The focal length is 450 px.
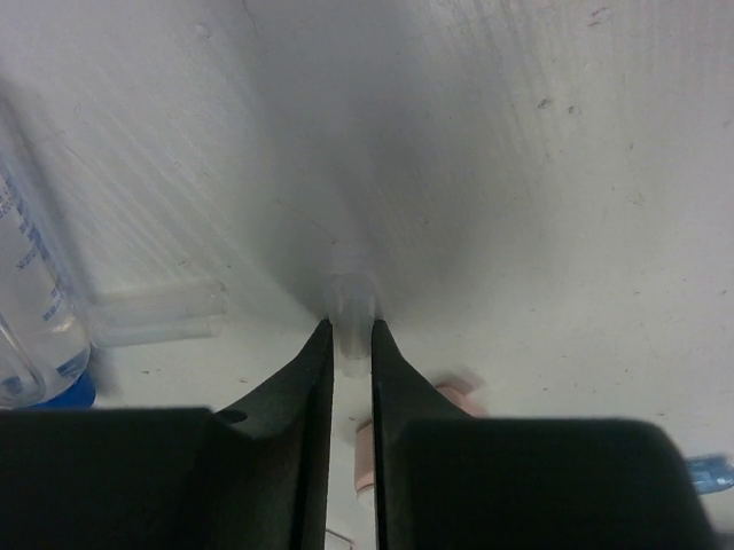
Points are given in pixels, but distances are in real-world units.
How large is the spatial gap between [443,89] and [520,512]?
84 millimetres

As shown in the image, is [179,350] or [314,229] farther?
[179,350]

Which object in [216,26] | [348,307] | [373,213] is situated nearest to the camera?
[216,26]

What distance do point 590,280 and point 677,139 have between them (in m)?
0.046

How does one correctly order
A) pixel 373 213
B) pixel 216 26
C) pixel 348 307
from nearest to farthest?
pixel 216 26 → pixel 373 213 → pixel 348 307

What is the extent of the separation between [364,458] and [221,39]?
0.520 ft

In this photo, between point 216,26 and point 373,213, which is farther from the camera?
point 373,213

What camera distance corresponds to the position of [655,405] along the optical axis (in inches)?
7.28

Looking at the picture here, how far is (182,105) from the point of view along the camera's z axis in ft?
0.321

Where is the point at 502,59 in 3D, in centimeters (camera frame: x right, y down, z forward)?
(2.7, -4.5, 9.2)

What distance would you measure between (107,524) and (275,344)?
0.393 feet

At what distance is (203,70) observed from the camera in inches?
3.65

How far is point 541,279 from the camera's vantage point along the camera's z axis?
0.442ft

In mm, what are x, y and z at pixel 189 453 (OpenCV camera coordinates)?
(-16, 15, 39)

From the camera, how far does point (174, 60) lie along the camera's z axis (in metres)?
0.091

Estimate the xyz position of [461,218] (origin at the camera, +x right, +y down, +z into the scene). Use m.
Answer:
(0.023, -0.016, 0.119)

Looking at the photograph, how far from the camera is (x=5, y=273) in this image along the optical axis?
10.6 cm

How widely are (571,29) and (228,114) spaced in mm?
74

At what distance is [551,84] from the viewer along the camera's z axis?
9.5 centimetres

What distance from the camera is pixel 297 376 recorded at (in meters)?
0.103

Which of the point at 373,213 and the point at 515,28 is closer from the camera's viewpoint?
the point at 515,28

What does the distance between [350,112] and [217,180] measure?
38 millimetres

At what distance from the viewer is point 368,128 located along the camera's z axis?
0.102 meters
